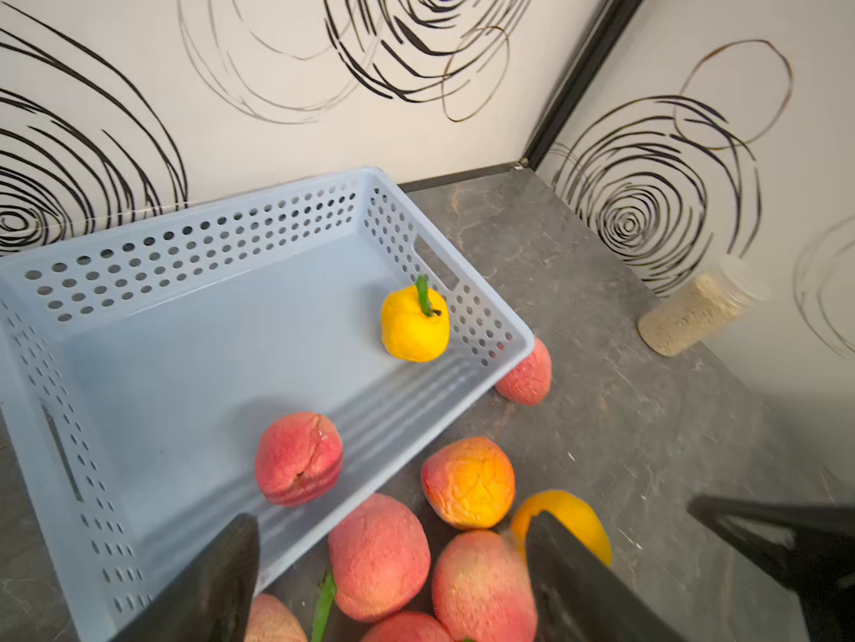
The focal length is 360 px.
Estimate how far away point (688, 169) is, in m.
0.537
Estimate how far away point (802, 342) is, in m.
0.491
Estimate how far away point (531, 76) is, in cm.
57.9
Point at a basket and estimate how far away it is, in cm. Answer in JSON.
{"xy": [161, 333], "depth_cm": 31.6}
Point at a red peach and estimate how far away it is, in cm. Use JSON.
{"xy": [300, 451], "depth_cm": 24.7}
